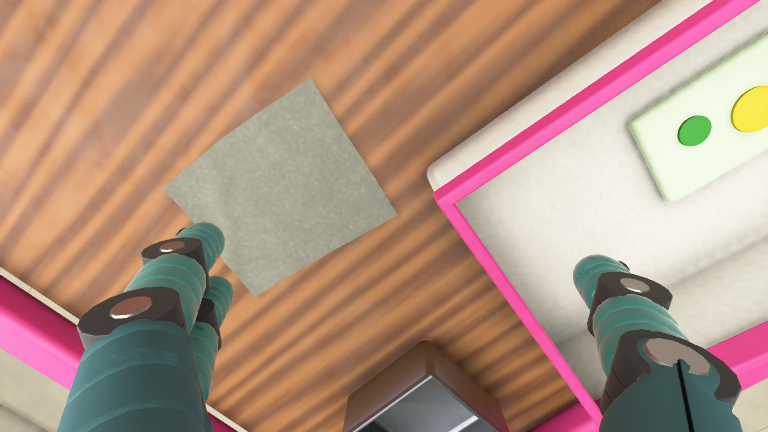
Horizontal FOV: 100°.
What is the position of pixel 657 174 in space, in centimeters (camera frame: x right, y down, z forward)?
(21.3, -3.2, 25.3)

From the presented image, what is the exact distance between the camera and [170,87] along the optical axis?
0.825ft

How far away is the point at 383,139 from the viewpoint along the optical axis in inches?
10.27

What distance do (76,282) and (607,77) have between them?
45.6cm

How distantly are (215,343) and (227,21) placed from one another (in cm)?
23.3

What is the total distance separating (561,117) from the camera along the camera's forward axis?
0.17 meters

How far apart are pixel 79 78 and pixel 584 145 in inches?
15.59

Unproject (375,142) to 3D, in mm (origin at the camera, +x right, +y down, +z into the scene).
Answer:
(-7, -59, 262)

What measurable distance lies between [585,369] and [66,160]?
1.554 feet

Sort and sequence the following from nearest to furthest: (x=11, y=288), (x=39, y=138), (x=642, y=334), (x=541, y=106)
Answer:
(x=642, y=334) → (x=541, y=106) → (x=39, y=138) → (x=11, y=288)

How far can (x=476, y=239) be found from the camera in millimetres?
188

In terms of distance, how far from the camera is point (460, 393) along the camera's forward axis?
0.29 m

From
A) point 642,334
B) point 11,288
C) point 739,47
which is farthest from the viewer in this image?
point 11,288

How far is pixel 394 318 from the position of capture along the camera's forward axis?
0.32m

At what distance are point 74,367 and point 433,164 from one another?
381mm

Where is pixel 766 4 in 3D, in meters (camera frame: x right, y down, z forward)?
(0.261, -0.144, 0.221)

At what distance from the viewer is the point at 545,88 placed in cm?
22.8

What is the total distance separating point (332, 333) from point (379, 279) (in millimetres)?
78

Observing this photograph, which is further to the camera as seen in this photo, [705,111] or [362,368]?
[362,368]

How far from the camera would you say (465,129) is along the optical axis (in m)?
0.26

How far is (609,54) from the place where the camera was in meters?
0.20

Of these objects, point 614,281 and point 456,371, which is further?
point 456,371
